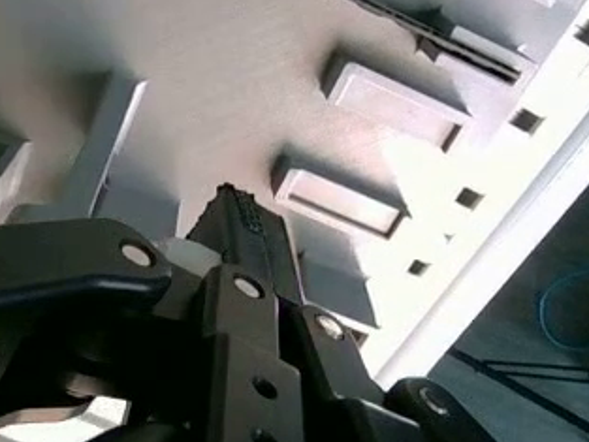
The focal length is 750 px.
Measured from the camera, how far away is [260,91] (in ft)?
1.002

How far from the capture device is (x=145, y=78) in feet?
0.980

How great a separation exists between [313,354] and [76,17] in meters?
0.213

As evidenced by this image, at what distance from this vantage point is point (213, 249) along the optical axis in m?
0.147

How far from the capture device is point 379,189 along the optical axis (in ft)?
1.083

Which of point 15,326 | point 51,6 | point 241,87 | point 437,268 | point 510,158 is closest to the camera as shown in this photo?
point 15,326

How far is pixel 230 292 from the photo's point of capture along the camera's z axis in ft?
0.389

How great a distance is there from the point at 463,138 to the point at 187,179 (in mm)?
114

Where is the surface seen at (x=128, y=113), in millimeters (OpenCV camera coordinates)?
(-66, -42, 294)

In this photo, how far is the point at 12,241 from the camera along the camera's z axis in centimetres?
10.1

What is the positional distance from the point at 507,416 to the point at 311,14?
135.5cm

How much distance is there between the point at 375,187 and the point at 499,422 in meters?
1.299

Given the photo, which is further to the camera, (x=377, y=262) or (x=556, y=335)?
(x=556, y=335)

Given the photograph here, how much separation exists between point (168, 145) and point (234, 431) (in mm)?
240

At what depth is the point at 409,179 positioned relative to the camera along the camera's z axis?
1.082 feet

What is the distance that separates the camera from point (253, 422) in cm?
8.7

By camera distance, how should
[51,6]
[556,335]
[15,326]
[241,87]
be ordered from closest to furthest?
[15,326] → [51,6] → [241,87] → [556,335]

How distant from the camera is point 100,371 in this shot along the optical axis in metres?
0.109

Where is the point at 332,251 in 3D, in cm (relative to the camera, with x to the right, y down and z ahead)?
(1.6, 1.4, 34.3)

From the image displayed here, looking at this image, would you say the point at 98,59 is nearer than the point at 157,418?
No

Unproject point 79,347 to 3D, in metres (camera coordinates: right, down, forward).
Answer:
(-0.032, 0.019, 0.107)

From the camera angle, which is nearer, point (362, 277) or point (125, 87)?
point (125, 87)

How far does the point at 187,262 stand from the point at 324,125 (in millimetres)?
188
